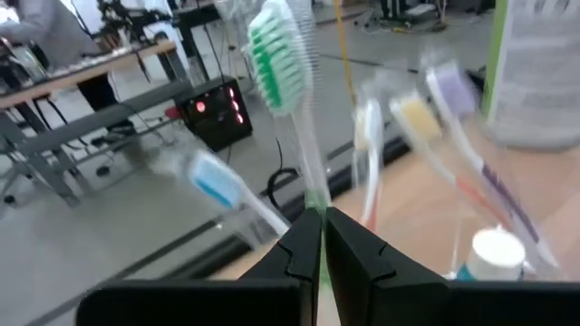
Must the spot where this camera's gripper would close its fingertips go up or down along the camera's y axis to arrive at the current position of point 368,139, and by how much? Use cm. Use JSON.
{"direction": "up", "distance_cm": 3.6}

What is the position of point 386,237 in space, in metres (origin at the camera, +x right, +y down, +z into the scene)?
(0.089, 0.068, 0.277)

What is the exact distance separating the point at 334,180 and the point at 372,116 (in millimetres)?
167

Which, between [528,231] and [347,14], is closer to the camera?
[528,231]

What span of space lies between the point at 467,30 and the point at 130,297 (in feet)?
13.452

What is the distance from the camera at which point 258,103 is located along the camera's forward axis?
2965mm

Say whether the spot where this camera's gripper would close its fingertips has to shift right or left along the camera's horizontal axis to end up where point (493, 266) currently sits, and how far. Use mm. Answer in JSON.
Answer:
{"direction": "right", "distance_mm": 87}

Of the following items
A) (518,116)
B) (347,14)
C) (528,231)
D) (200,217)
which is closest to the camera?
(528,231)

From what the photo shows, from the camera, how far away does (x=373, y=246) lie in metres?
0.073

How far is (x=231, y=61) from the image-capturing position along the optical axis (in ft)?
10.444

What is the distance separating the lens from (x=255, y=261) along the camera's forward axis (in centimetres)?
28.8

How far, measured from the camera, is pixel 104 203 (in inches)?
81.55

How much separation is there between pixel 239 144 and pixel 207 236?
0.964 meters

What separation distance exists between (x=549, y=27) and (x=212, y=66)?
10.244 feet

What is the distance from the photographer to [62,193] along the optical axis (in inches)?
84.23

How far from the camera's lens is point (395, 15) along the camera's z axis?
4.069 meters

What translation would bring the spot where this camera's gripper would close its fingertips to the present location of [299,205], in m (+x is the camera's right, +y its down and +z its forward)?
(-0.002, 0.023, 0.208)

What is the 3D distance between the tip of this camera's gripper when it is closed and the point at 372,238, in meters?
0.034

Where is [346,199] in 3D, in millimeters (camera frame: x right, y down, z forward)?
(61, 38, 330)

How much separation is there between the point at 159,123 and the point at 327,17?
3.919m

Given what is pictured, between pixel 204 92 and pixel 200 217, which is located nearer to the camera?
pixel 200 217

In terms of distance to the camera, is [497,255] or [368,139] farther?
[368,139]

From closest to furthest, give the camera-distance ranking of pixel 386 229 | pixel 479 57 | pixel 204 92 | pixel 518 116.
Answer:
pixel 386 229 < pixel 518 116 < pixel 204 92 < pixel 479 57

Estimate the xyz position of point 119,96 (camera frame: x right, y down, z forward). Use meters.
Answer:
(-1.427, -0.573, 2.402)

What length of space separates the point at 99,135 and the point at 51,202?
62.7 centimetres

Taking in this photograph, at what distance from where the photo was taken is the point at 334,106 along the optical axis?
2498 mm

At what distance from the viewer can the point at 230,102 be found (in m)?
2.272
